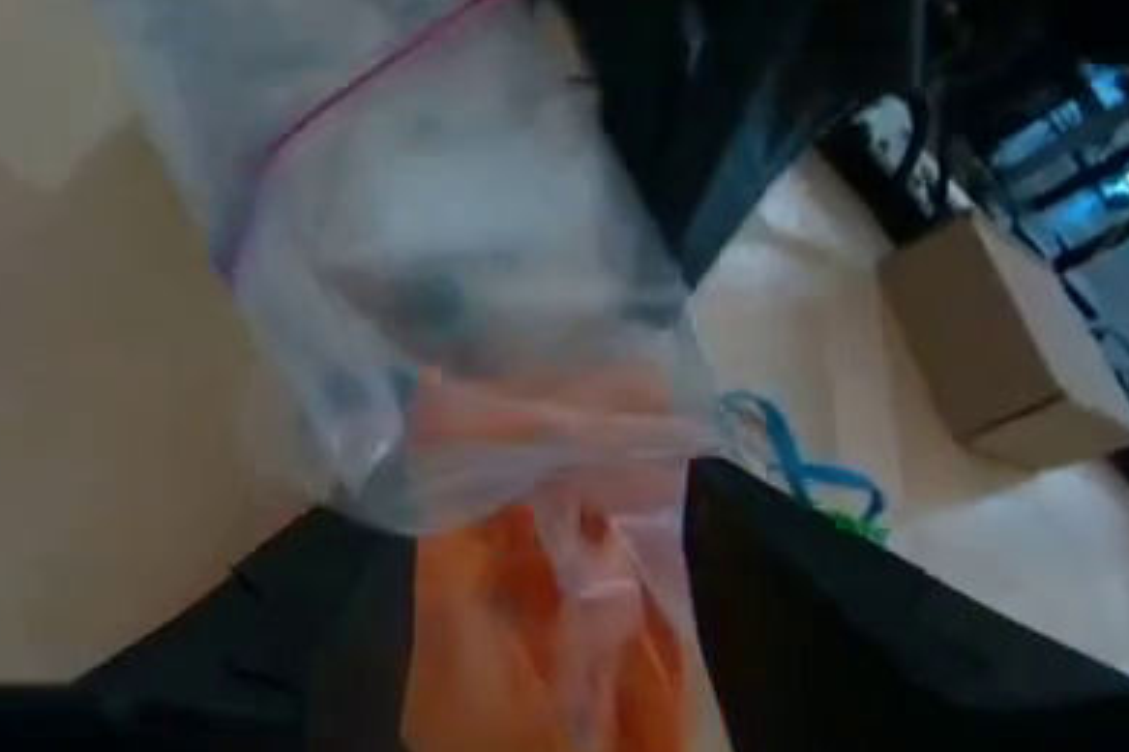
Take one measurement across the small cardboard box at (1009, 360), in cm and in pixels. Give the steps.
Real size ~ 13.1 cm
Endpoints: (940, 231), (1063, 462)
Size in pixels = sqrt((1063 - 940)**2 + (462 - 231)**2) = 262 px
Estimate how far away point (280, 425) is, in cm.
19.5
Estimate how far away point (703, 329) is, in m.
0.335
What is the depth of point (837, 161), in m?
0.527
